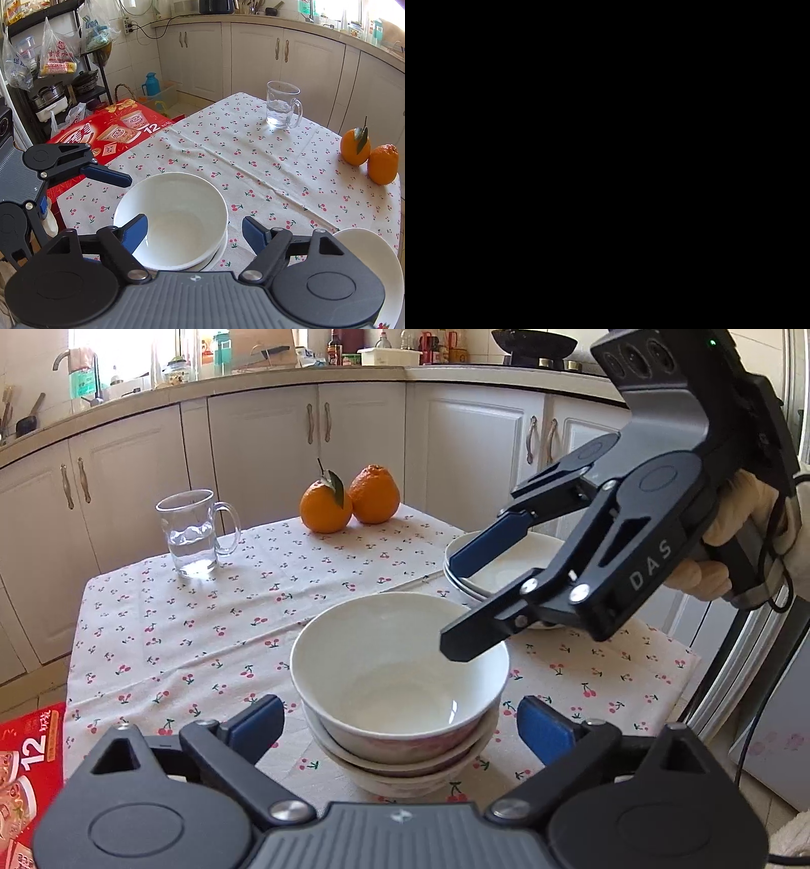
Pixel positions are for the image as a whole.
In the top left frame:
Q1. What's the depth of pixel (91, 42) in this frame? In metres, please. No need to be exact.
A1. ~0.87 metres

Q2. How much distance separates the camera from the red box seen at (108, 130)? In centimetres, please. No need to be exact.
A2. ~52 centimetres

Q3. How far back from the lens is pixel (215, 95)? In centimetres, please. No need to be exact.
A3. ~154 centimetres

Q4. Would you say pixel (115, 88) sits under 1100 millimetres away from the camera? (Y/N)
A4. N

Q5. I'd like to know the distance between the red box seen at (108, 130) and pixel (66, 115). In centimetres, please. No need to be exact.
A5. ~78 centimetres

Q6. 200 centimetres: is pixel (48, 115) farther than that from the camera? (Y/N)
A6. N

